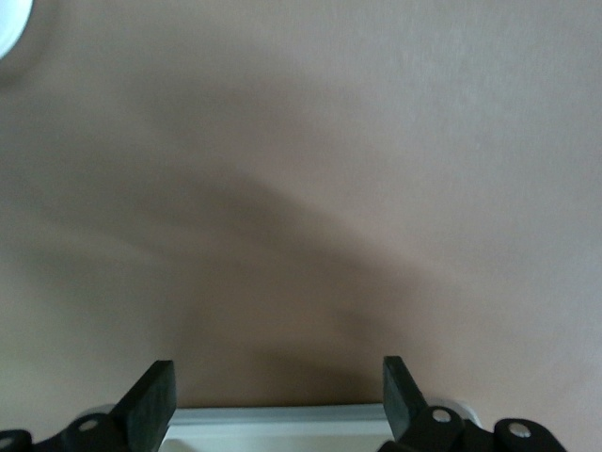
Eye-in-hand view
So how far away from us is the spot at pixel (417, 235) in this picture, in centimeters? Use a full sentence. The range from the camera to the spot at pixel (417, 235) is 25.4 centimeters.
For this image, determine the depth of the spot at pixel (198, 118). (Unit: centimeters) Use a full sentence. The spot at pixel (198, 118) has a depth from the camera of 23.1 centimeters.
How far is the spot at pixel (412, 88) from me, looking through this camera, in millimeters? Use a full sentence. From the lens, the spot at pixel (412, 88) is about 216 millimeters away.
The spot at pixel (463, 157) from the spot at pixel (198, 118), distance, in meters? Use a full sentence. Measured in 3D, the distance from the spot at pixel (463, 157) to the spot at pixel (198, 118) is 0.170 meters.
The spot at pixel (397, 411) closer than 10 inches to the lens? Yes
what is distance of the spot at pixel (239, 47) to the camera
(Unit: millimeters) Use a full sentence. From where the picture was taken, the spot at pixel (239, 47) is about 213 millimeters away.
